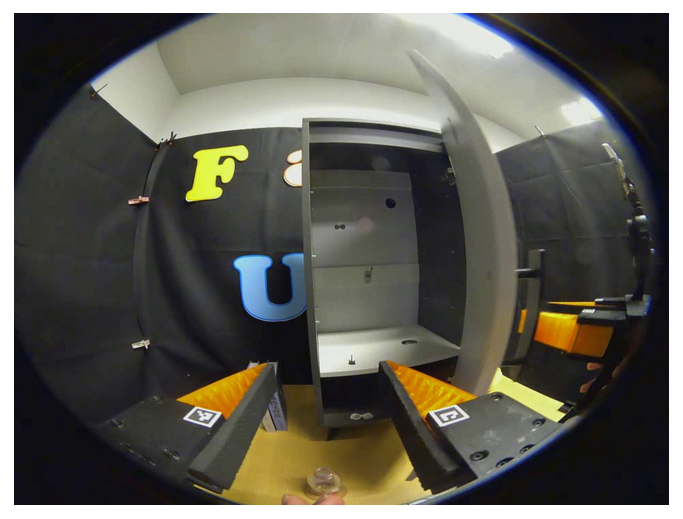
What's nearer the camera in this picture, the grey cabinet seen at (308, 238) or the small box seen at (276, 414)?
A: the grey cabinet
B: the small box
A
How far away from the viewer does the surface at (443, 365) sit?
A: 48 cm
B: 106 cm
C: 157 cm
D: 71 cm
A
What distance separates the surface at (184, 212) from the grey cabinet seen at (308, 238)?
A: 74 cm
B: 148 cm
A
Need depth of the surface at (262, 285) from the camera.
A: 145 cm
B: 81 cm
B
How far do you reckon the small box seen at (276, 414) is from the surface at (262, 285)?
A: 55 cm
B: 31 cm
A
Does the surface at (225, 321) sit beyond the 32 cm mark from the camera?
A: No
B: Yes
B
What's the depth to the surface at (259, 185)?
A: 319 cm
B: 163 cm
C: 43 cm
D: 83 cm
D
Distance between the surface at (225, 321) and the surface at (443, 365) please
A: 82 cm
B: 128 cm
A
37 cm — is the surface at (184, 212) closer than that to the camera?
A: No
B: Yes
A
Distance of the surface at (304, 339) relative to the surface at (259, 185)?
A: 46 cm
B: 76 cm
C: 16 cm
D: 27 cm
B
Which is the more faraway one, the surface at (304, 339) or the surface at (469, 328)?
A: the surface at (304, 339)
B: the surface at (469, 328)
A
